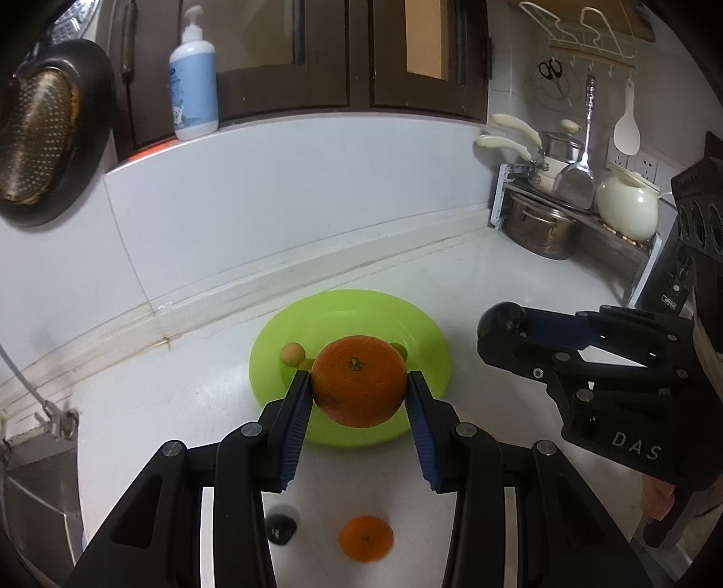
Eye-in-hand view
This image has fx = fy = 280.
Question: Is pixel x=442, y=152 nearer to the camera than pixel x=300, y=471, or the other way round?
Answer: Pixel x=300, y=471 is in front.

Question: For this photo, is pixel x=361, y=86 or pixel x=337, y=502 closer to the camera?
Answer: Looks like pixel x=337, y=502.

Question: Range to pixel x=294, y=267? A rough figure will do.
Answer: Approximately 397 mm.

